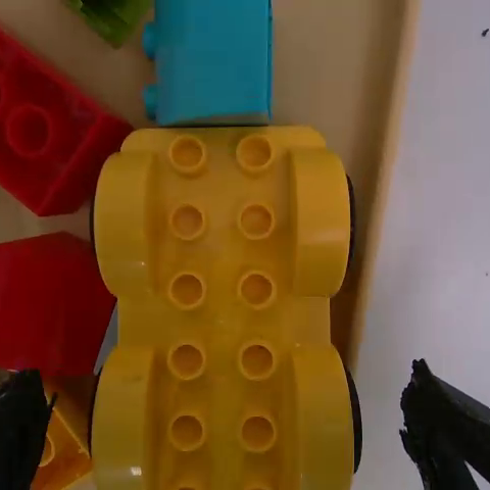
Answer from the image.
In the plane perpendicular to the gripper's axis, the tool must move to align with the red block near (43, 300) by 4 cm to the left and 2 cm up.
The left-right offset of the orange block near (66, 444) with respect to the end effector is 4 cm to the left.
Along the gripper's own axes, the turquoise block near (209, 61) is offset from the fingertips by 0 cm to the left, 7 cm up and 3 cm forward.
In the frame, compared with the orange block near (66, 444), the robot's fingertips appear higher.
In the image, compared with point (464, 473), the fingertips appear higher.
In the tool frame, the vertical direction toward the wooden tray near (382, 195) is up.
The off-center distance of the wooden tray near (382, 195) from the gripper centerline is 4 cm to the right.
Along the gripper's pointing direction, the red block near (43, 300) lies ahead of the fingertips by 1 cm.
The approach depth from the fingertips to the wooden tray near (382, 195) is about 3 cm.
